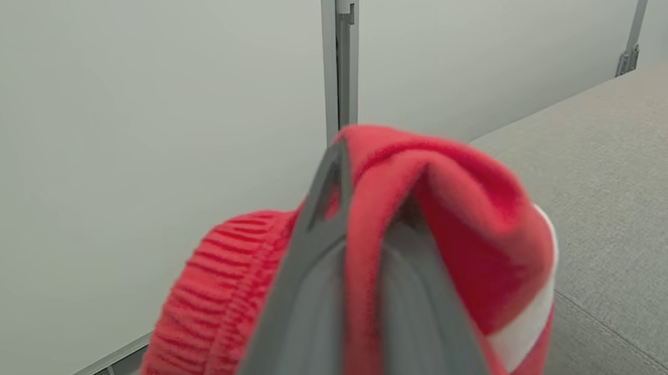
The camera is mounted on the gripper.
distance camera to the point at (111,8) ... 54.7 cm
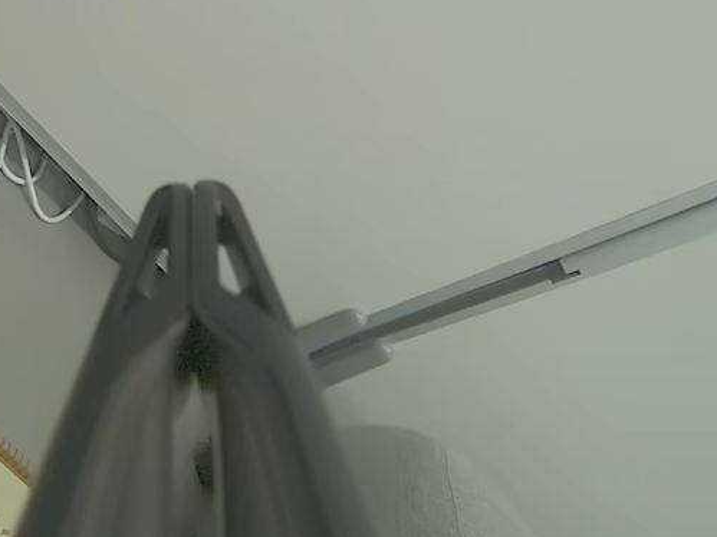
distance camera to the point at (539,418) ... 116.9 cm
